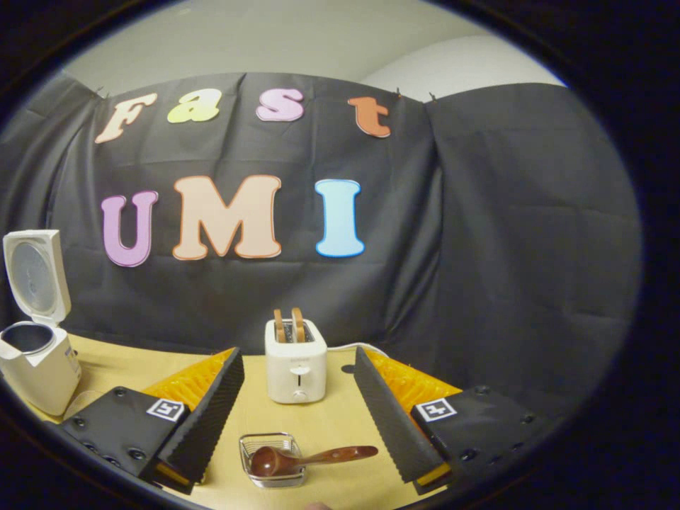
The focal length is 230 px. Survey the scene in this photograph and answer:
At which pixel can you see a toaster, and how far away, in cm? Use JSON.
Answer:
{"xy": [295, 358], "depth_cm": 35.7}

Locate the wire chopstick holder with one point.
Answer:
(287, 479)

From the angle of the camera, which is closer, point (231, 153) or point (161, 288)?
point (161, 288)

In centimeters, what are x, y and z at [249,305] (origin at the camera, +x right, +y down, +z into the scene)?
(-27.8, 18.1, 65.0)

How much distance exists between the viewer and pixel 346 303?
0.708 meters

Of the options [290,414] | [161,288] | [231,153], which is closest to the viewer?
[290,414]

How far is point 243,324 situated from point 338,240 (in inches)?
17.22

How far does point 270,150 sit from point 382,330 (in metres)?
0.818

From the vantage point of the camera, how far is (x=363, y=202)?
2.534 ft

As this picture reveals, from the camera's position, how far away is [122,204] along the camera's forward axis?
0.482m

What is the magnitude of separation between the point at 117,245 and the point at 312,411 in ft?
2.654

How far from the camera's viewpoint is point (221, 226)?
0.617 metres

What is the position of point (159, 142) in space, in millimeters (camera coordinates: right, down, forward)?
(-629, -479, 524)

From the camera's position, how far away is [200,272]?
0.596 meters

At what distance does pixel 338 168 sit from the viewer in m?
0.773

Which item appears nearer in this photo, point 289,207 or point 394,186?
point 289,207

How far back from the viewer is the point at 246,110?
67.2cm

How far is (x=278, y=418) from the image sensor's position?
31.5 centimetres

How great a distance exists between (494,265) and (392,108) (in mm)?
962
